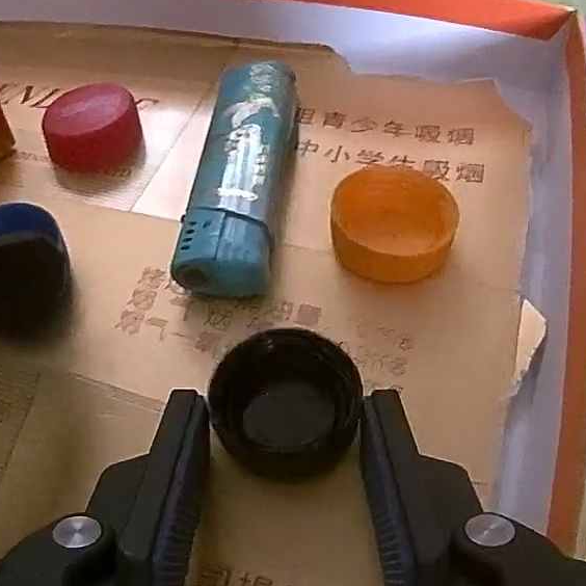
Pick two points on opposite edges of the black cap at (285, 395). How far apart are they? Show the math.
True span ~ 3.1 cm
Edge pixels: (267, 479), (300, 328)
Apparent span = sqrt((300 - 267)**2 + (479 - 328)**2) = 155 px
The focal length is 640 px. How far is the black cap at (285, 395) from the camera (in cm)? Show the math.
Distance from the camera = focal length * true span / apparent span = 640 * 3.1 / 155 = 12.8 cm
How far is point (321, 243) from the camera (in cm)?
15.7
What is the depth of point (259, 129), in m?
0.168
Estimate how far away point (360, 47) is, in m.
0.203
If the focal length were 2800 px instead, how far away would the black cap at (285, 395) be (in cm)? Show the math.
Distance from the camera = focal length * true span / apparent span = 2800 * 3.1 / 155 = 56.0 cm
